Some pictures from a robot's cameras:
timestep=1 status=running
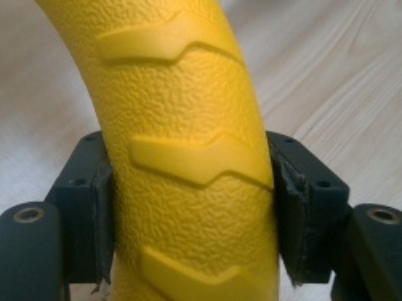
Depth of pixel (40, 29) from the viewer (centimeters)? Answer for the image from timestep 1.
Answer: 17.2 cm
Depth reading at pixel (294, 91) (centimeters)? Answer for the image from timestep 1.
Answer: 21.6 cm
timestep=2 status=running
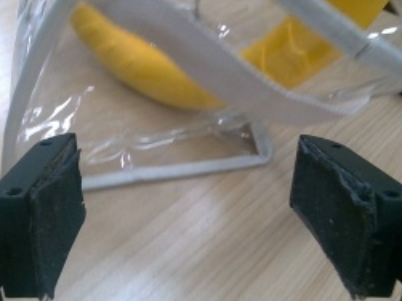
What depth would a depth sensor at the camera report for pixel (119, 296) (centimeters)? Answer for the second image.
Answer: 20.0 cm
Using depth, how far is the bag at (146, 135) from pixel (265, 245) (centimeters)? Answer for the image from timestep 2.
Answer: 12.7 cm
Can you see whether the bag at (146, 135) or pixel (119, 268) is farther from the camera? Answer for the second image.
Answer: the bag at (146, 135)
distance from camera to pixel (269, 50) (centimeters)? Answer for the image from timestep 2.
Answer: 22.5 cm
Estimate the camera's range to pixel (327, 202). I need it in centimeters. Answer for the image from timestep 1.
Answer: 8.0 cm
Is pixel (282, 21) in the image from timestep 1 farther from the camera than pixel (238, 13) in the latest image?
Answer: no
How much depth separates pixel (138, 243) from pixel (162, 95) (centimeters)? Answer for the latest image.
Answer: 7.1 cm
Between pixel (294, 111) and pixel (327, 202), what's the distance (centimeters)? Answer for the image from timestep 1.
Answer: 13.9 cm
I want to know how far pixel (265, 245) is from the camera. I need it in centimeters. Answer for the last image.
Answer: 24.0 cm
